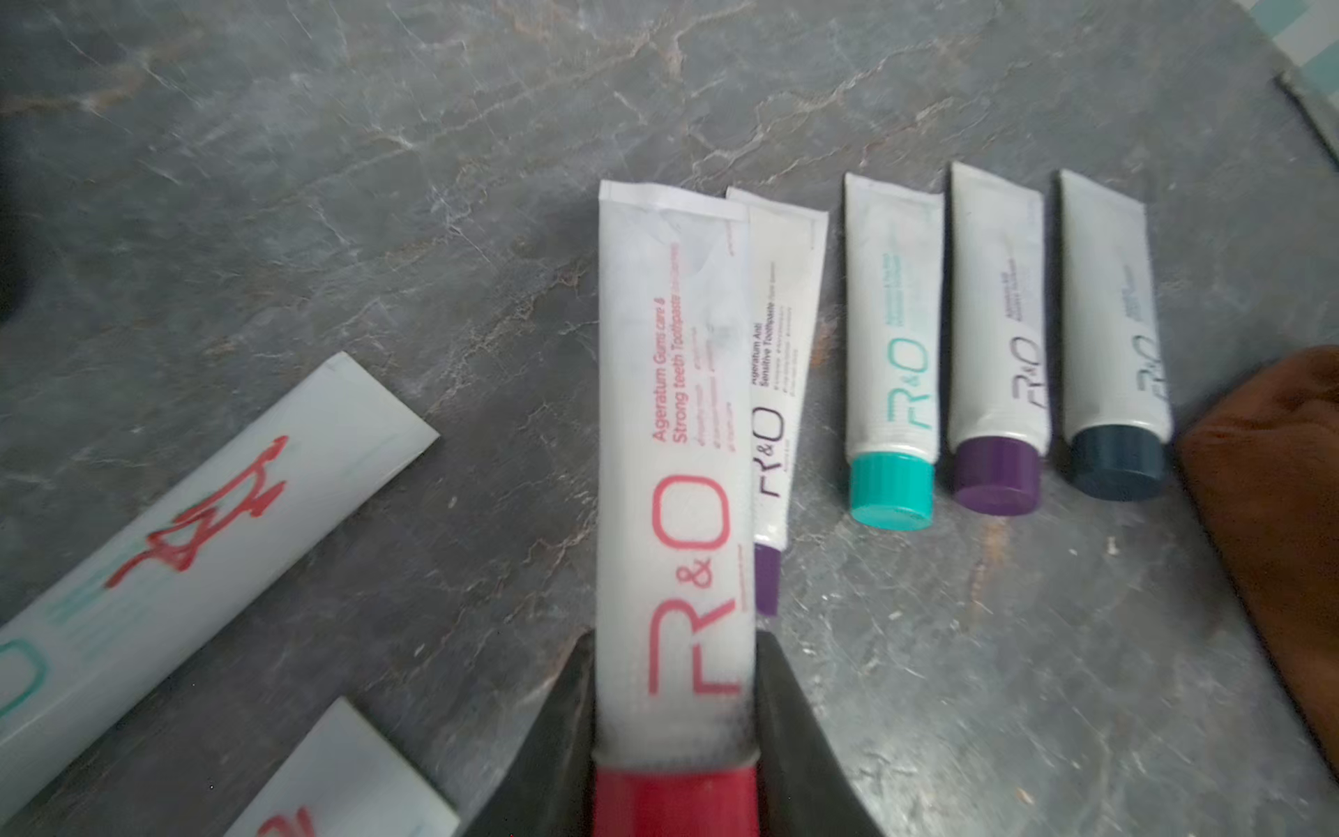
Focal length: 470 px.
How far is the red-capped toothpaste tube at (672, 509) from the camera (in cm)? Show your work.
Physical size ~ 2.9 cm
Edge pixels: (598, 509), (752, 509)
Size in pixels = 752 - 598 = 154 px
Distance from the camera = focal length * physical size / size in pixels = 470 * 2.9 / 154 = 8.9 cm
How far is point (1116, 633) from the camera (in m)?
0.182
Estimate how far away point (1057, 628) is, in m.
0.179
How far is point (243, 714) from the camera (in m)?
0.136
